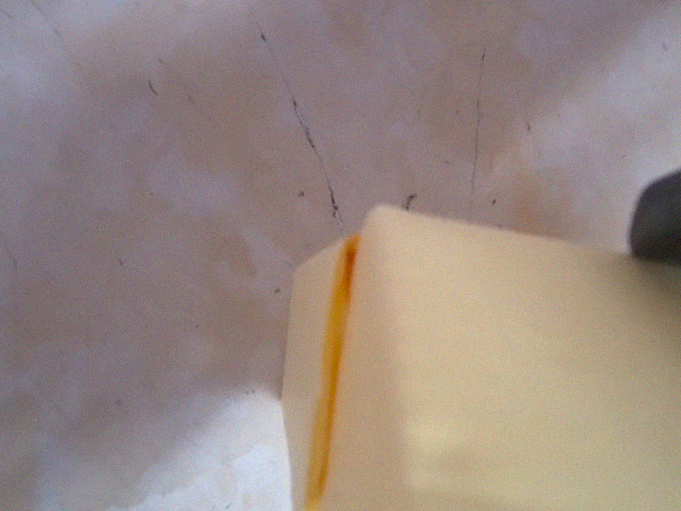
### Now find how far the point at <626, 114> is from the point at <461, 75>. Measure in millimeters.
67 mm

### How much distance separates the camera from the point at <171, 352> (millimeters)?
156 mm

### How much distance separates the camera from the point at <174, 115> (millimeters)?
156 mm

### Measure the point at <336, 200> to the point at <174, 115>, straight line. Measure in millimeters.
54 mm

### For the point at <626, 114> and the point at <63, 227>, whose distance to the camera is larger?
the point at <626, 114>

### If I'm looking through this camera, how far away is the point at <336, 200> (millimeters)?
162 mm

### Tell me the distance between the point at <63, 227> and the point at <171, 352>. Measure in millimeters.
46 mm

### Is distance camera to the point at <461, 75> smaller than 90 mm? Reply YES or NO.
NO

